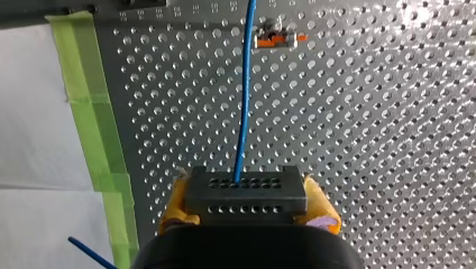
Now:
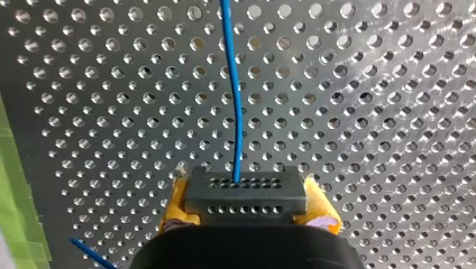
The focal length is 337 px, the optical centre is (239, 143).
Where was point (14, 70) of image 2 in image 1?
[146, 212]
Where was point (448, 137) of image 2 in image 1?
[398, 241]
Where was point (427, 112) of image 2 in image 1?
[383, 228]
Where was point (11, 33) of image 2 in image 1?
[148, 194]
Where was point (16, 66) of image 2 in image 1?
[148, 210]
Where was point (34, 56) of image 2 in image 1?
[159, 205]
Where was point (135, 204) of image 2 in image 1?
out of view
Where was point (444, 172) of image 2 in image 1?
[400, 261]
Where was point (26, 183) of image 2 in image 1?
out of view
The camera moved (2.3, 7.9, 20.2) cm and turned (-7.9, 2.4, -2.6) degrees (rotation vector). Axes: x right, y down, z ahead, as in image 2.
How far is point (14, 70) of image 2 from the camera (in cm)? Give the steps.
Match in image 1: (146, 212)
Lens distortion: small
Without the rotation = (146, 212) rotated by (7.9, -2.4, 2.6) degrees = (130, 161)
Shift in x = 130 - 14 = 116 px
Pixels from centre = 130 - 239 = -109 px
Depth = (focal length × move right - pixels from centre × move ahead) / shift = (337 × 2.3 - (-109) × 20.2) / 116 = (775.1 - (-2201.8)) / 116 = 2976.9 / 116 = 25.7 cm
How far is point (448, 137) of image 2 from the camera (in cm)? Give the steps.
Match in image 1: (398, 241)
Lens distortion: small
Without the rotation = (398, 241) rotated by (7.9, -2.4, 2.6) degrees = (373, 197)
Shift in x = 373 - 448 = -75 px
Pixels from centre = 373 - 239 = 134 px
Depth = (focal length × move right - pixels from centre × move ahead) / shift = (337 × 2.3 - 134 × 20.2) / (-75) = (775.1 - 2706.8) / (-75) = -1931.7 / (-75) = 25.8 cm
